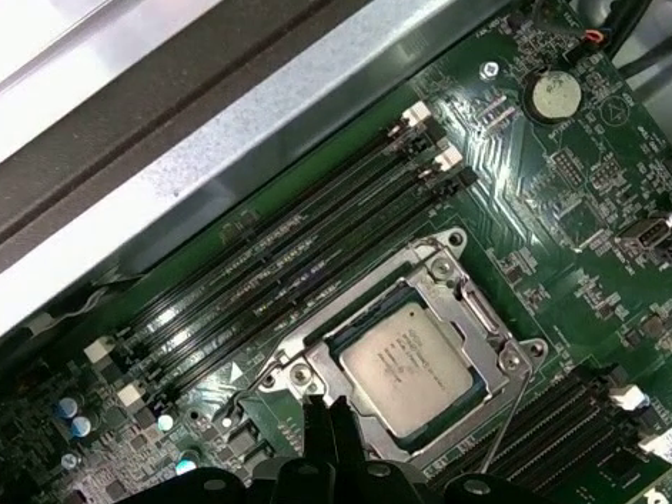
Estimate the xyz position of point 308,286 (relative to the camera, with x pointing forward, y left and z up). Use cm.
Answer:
(22.4, 1.1, -1.3)

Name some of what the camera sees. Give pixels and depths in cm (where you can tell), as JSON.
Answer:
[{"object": "cpu cover", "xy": [472, 309], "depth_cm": 22.6}, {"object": "case wall", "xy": [273, 124], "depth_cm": 7.6}, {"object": "thin wire locking lever", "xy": [501, 433]}]

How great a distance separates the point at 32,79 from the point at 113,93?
197mm

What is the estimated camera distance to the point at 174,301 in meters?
0.221

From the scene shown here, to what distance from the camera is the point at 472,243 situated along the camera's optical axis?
232mm

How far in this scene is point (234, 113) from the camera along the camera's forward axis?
0.076m

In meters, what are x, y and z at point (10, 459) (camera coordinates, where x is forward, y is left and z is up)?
(0.218, 0.129, -0.083)

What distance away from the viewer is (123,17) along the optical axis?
23.5 cm

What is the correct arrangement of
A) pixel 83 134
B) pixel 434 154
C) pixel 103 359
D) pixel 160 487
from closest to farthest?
1. pixel 83 134
2. pixel 160 487
3. pixel 103 359
4. pixel 434 154

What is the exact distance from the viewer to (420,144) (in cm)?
21.4

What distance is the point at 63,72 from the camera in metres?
0.233

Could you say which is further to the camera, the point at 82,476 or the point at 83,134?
the point at 82,476

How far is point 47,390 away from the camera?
21.8 centimetres

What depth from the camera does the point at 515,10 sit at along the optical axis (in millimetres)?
230

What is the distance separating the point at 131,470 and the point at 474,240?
165 mm

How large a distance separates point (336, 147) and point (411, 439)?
11.9 cm

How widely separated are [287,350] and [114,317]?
6.9cm

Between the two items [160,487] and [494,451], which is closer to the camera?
[160,487]
